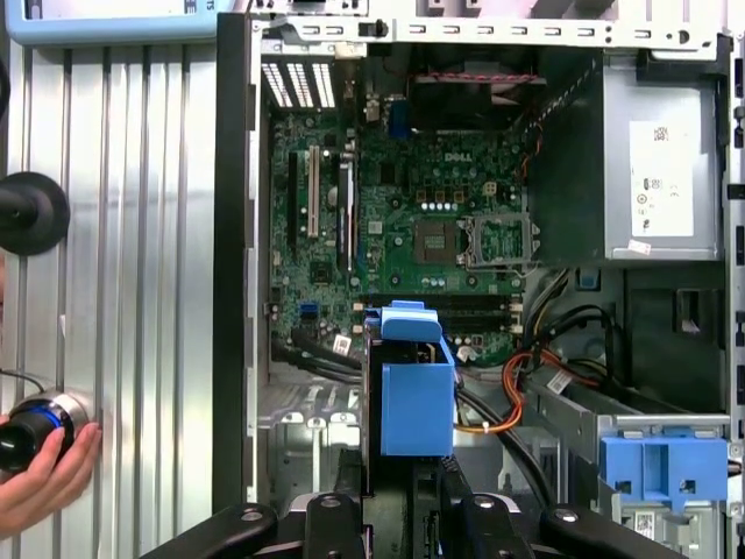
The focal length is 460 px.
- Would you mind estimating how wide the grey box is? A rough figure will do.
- 147 mm
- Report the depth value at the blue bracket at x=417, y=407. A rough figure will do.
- 127 mm
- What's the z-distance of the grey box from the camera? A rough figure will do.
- 336 mm
